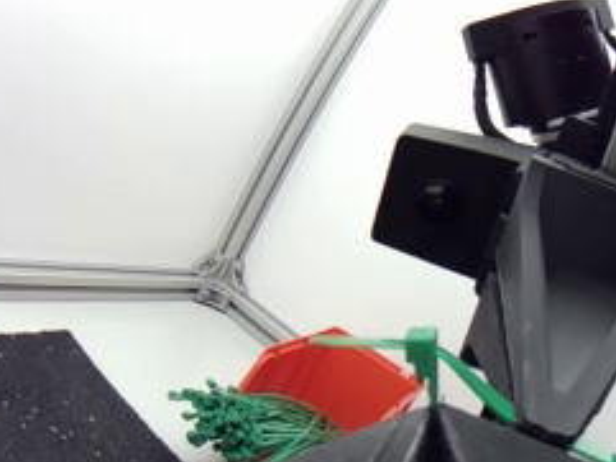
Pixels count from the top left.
From the viewpoint of this photo, pixel x=601, y=299 is one hundred twenty-eight millimetres away.
Relative to the camera, pixel x=24, y=218 sits at a depth of six hundred seventy-five millimetres.
The real-world distance between pixel x=614, y=136 and pixel x=67, y=44 is approximately six hundred fifteen millimetres.
The distance from pixel x=231, y=126 to pixel x=492, y=162 is seven hundred twenty-five millimetres.
In this image, the depth of pixel x=67, y=44 is roughly six hundred three millimetres.
Of pixel x=231, y=126 and pixel x=614, y=136, the lower depth value goes to pixel x=614, y=136.
The distance from the camera to pixel x=492, y=162 comes out to one hundred ninety millimetres.
The distance from the camera to pixel x=57, y=340 comes out to six hundred nine millimetres.
